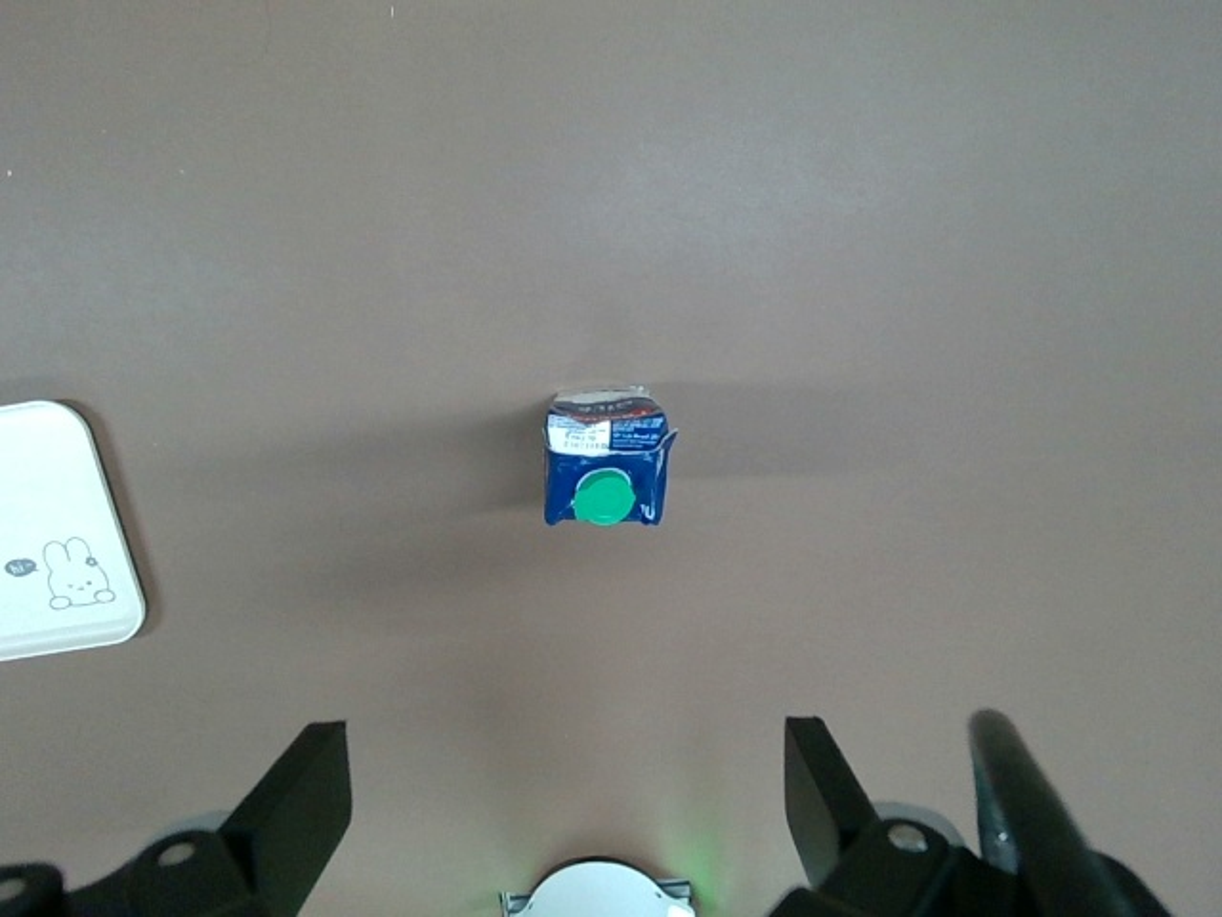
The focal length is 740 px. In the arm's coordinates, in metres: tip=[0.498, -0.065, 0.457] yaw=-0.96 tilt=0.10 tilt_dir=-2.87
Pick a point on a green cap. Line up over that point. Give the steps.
Green cap: pixel (604, 497)
Spot straight below the gripper: (607, 471)
Gap right in the image ≈ -0.002 m
Gap up in the image ≈ -0.015 m
Image right, in the arm's axes = (cos(yaw), sin(yaw)) = (cos(-0.96), sin(-0.96)) = (0.574, -0.819)
Image up, in the arm's axes = (-sin(yaw), cos(yaw)) = (0.819, 0.574)
Move = gap right × image right + gap up × image up = -0.002 × (0.574, -0.819) + (-0.015) × (0.819, 0.574) = (-0.013, -0.007) m
Goal = tip + move = (0.498, -0.065) + (-0.013, -0.007) = (0.485, -0.072) m
Length of the move = √((-0.013)² + (-0.007)²) = 0.015 m
Lined up before moving (within 0.02 m)? 0.015 < 0.02, so yes
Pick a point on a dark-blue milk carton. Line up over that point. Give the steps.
Dark-blue milk carton: pixel (608, 438)
Spot straight below the gripper: (607, 471)
Gap right in the image ≈ 0.000 m
Gap up in the image ≈ 0.018 m
Image right, in the arm's axes = (cos(yaw), sin(yaw)) = (cos(-0.96), sin(-0.96)) = (0.574, -0.819)
Image up, in the arm's axes = (-sin(yaw), cos(yaw)) = (0.819, 0.574)
Move = gap right × image right + gap up × image up = 0.000 × (0.574, -0.819) + 0.018 × (0.819, 0.574) = (0.015, 0.010) m
Goal = tip + move = (0.498, -0.065) + (0.015, 0.010) = (0.513, -0.055) m
Length of the move = √(0.015² + 0.010²) = 0.018 m
Lined up before moving (within 0.02 m)? 0.018 < 0.02, so yes
